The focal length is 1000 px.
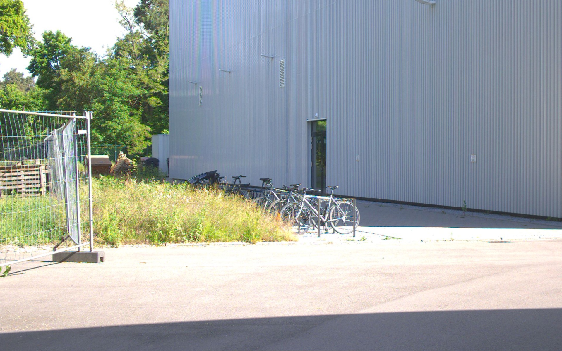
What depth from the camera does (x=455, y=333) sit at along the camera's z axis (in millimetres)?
8583

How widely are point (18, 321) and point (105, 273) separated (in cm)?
331

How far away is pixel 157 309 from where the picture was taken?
382 inches

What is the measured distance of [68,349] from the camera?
7.77 meters

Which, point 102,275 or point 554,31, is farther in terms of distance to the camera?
point 554,31

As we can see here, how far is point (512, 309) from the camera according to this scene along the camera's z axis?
10.0 metres

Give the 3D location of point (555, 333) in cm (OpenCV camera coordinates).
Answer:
(243, 141, 883)

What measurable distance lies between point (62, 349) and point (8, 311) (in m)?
2.06

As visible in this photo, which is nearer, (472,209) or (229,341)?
(229,341)

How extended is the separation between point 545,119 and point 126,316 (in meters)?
16.7

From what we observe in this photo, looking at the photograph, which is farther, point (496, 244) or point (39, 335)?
point (496, 244)

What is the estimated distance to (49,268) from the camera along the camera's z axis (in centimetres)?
1294

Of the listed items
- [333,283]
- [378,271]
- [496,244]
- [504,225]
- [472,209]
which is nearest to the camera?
[333,283]

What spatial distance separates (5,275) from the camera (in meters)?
12.0

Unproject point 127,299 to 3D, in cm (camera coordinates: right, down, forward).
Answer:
(-155, 130, 1023)

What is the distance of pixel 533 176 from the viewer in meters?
24.5

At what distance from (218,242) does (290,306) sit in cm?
802

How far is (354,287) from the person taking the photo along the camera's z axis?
11.3 m

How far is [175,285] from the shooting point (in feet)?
37.3

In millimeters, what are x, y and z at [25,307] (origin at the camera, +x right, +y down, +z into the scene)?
(-2526, 1338, 9966)

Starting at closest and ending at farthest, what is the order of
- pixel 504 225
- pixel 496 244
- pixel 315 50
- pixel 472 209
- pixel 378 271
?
pixel 378 271, pixel 496 244, pixel 504 225, pixel 472 209, pixel 315 50

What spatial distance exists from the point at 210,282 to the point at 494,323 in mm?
3740

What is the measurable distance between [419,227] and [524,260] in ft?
24.9
